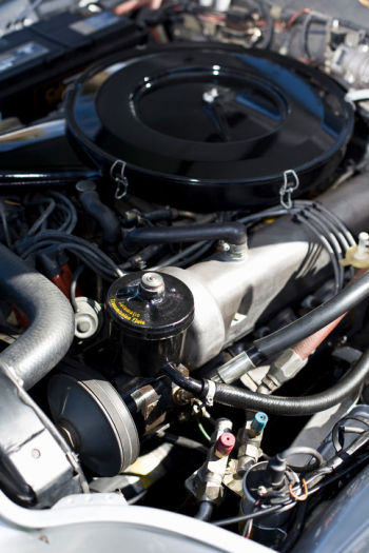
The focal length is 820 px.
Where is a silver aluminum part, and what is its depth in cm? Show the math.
Pixel: (211, 470)
Edges: (202, 500), (225, 418)
Span in pixels = √((225 − 202)² + (500 − 418)²) = 85 px
Actual span ≈ 8.8 cm
Distance = focal length × actual span / span in pixels = 820 × 8.8 / 85 = 84.9 cm
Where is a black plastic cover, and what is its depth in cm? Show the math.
Pixel: (210, 124)
Edges: (66, 114), (351, 131)
Span in pixels = √((351 − 66)² + (131 − 114)²) = 286 px
Actual span ≈ 37.8 cm
Distance = focal length × actual span / span in pixels = 820 × 37.8 / 286 = 108.4 cm
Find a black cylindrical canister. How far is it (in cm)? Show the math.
Pixel: (148, 321)
Edges: (139, 375), (155, 273)
Span in pixels = √((155 − 139)² + (375 − 273)²) = 103 px
Actual span ≈ 10.6 cm
Distance = focal length × actual span / span in pixels = 820 × 10.6 / 103 = 84.4 cm
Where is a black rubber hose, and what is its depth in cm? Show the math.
Pixel: (185, 235)
Edges: (123, 240), (245, 231)
Span in pixels = √((245 − 123)² + (240 − 231)²) = 122 px
Actual span ≈ 13.8 cm
Distance = focal length × actual span / span in pixels = 820 × 13.8 / 122 = 92.8 cm
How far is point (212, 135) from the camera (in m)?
1.08
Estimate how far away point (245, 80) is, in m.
1.20
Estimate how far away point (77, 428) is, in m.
0.86
